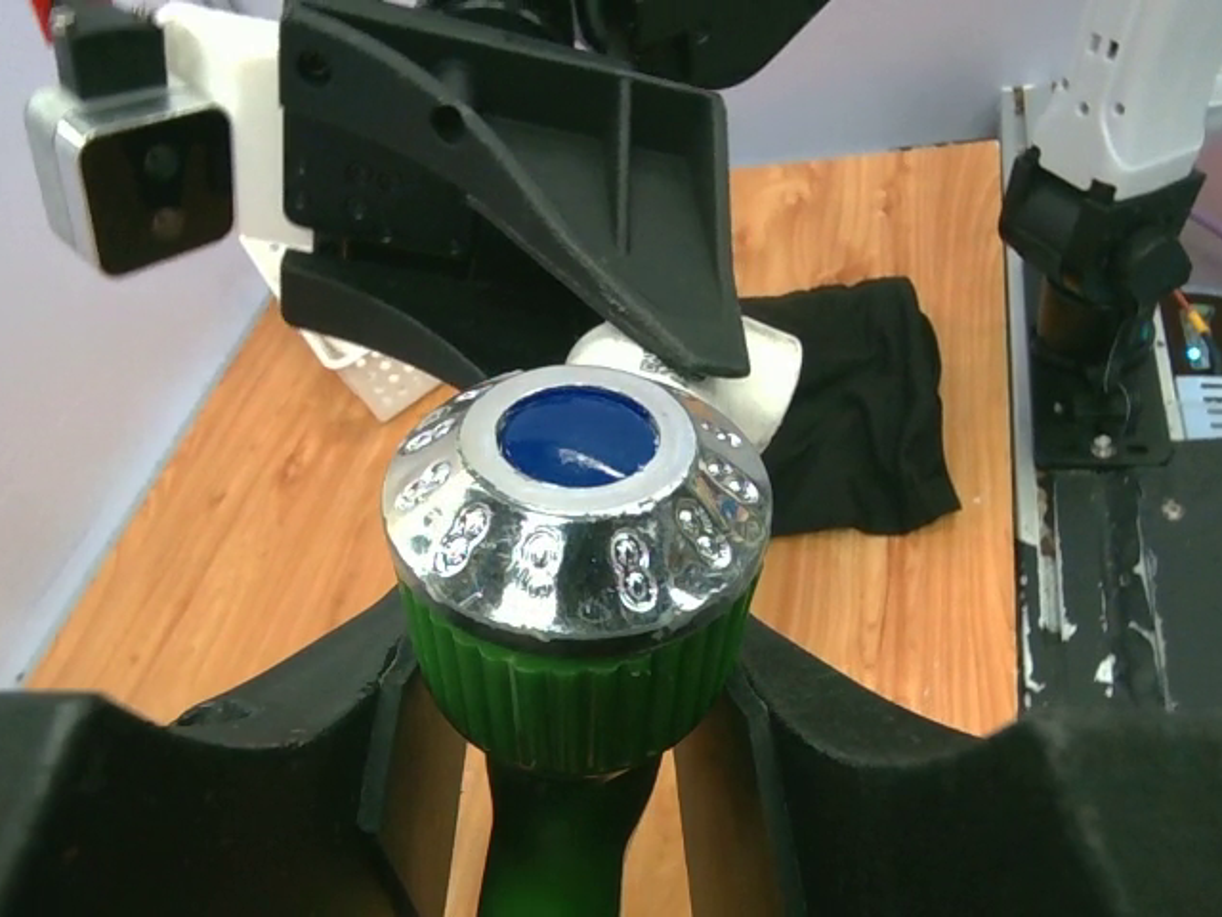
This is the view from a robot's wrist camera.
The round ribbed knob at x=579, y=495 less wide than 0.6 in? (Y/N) N
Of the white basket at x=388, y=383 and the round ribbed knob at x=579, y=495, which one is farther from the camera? the white basket
